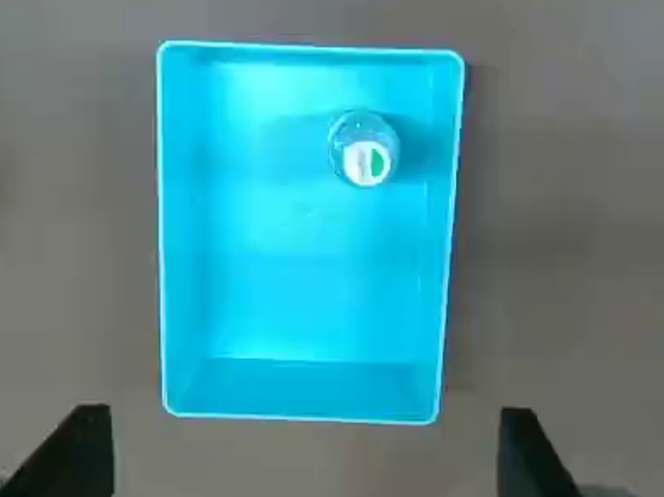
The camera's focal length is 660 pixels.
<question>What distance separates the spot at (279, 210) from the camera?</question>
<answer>About 0.634 metres.</answer>
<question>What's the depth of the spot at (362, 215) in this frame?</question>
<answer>About 0.634 metres.</answer>
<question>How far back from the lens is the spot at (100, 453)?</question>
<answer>About 0.141 metres.</answer>
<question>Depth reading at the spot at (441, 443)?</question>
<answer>About 0.700 metres.</answer>
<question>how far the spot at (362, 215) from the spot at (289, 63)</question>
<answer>About 0.159 metres.</answer>
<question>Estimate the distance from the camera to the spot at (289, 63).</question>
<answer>About 0.597 metres.</answer>
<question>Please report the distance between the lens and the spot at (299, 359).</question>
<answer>About 0.673 metres.</answer>
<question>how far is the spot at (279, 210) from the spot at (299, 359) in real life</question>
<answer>About 0.155 metres.</answer>
